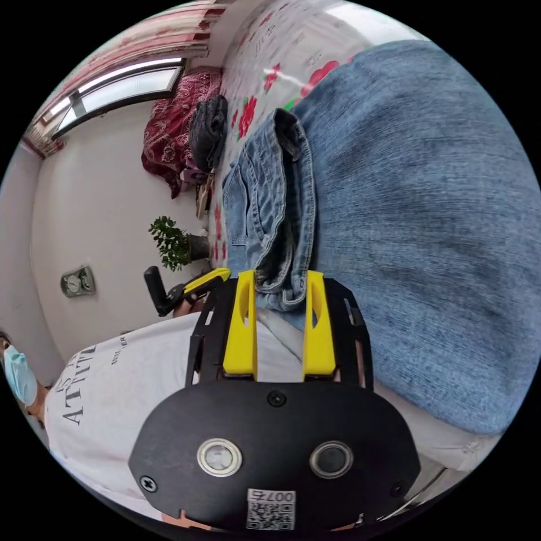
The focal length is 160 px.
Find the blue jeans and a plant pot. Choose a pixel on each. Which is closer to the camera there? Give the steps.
Blue jeans: pixel (399, 179), depth: about 7.1 cm
Plant pot: pixel (200, 248), depth: about 110.3 cm
Depths: 7.1 < 110.3
Answer: blue jeans
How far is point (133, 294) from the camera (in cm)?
124.6
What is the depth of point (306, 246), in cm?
16.6
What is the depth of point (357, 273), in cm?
12.7
